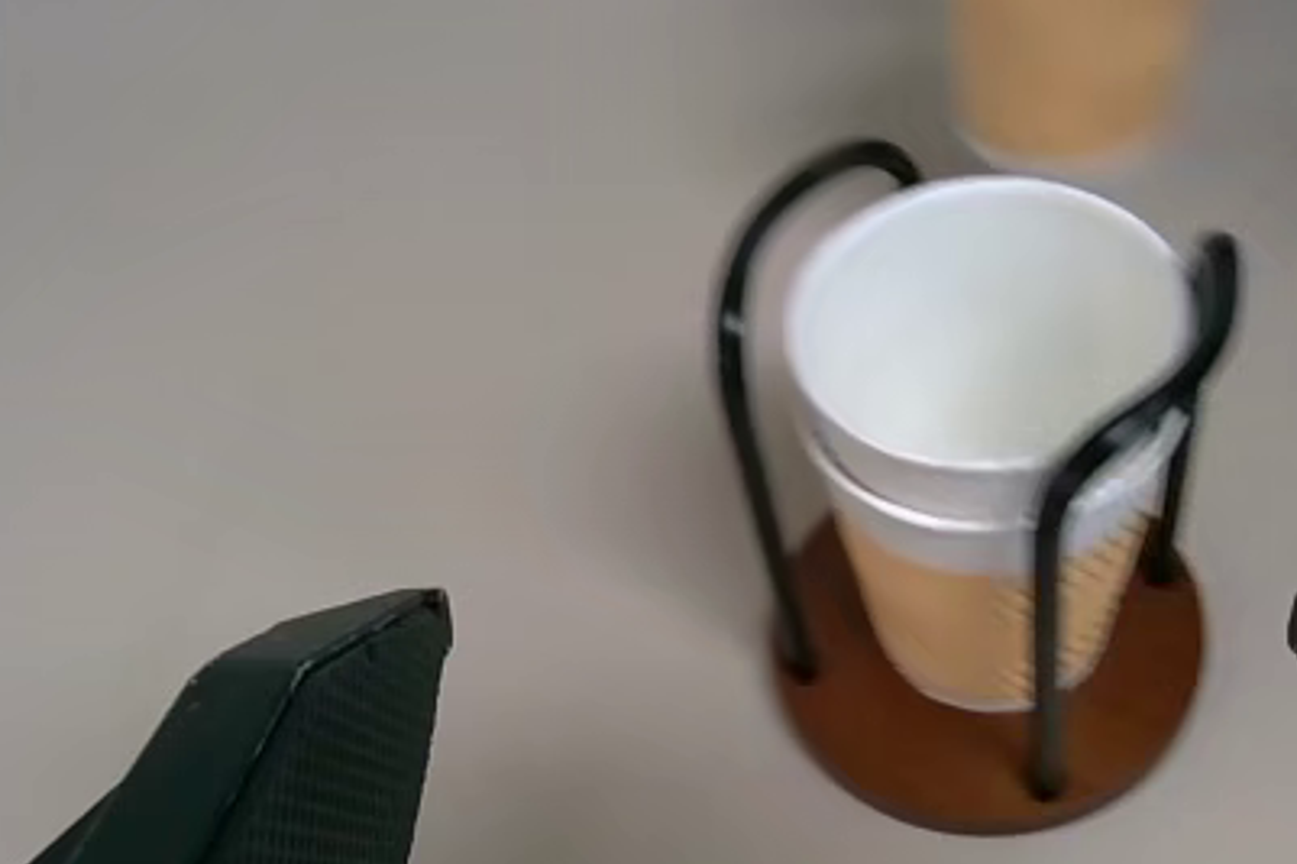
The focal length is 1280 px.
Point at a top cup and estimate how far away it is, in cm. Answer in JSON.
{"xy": [978, 318], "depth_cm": 25.5}
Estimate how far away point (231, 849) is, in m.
0.065
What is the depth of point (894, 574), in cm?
25.1
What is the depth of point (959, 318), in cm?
25.5
